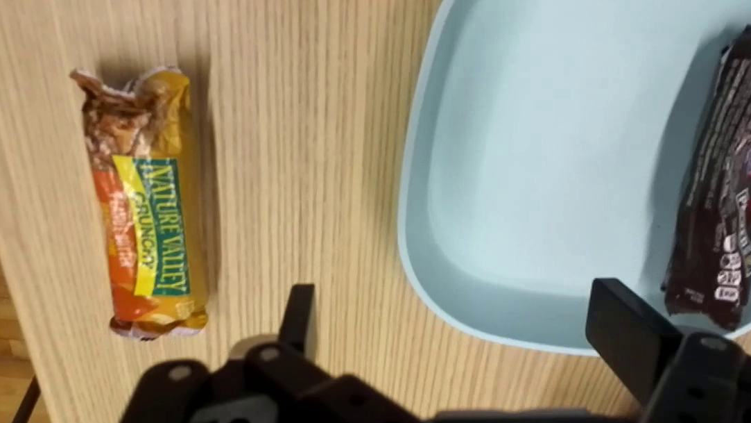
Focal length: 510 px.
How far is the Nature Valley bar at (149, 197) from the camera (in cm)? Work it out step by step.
True size ~ 11.4 cm
Opposite edges: (130, 81), (171, 331)
Size in pixels = sqrt((171 - 130)**2 + (331 - 81)**2) = 253 px
Depth = focal length * true size / size in pixels = 510 * 11.4 / 253 = 23.0 cm
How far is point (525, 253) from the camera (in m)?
0.247
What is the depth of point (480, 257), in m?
0.248
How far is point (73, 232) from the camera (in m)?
0.245
